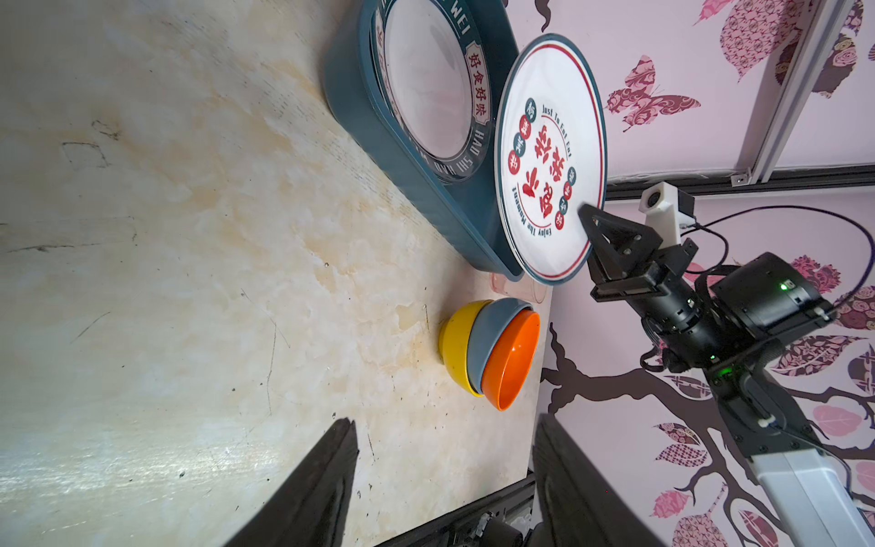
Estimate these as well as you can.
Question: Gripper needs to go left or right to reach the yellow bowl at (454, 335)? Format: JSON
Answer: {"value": "right"}

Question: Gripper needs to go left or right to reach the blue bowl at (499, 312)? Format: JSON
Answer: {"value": "right"}

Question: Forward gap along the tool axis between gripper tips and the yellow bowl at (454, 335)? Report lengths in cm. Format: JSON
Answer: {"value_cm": 22.6}

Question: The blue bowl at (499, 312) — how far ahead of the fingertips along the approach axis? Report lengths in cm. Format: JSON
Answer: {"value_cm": 22.0}

